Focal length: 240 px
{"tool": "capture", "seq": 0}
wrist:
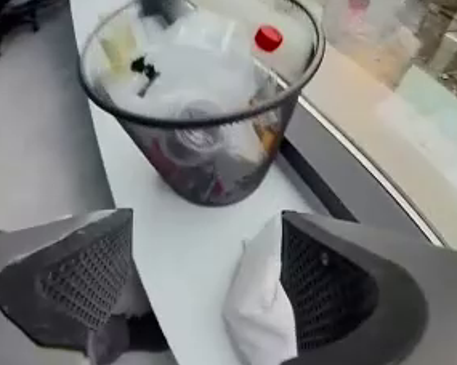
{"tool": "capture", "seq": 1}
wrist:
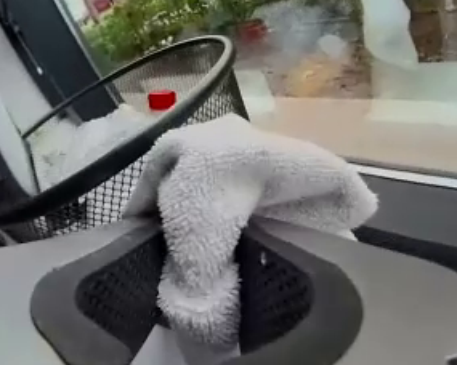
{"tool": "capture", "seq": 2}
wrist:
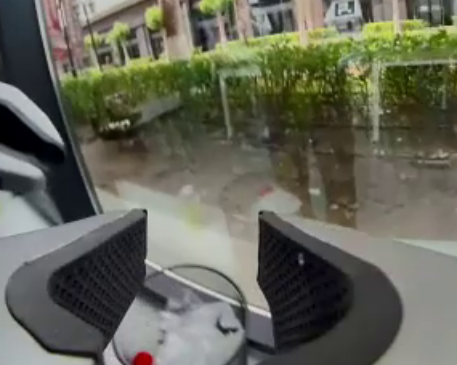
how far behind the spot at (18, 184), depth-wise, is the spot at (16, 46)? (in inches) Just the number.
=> 10.8
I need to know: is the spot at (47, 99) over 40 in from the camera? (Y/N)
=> N.
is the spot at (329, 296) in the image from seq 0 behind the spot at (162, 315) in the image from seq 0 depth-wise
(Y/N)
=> N.
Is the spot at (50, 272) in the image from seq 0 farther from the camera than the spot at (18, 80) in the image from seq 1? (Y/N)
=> N.
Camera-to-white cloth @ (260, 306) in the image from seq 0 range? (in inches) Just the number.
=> 10.7
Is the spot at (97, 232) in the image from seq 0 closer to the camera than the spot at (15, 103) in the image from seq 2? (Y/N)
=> Y.
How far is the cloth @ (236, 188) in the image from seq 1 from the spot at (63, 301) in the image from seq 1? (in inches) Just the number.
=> 2.5
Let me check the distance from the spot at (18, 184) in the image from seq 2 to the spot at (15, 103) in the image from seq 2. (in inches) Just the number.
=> 3.1
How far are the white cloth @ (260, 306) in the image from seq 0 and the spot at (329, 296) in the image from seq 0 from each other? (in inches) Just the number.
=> 7.7
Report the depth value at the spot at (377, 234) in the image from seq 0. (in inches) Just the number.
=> 3.5
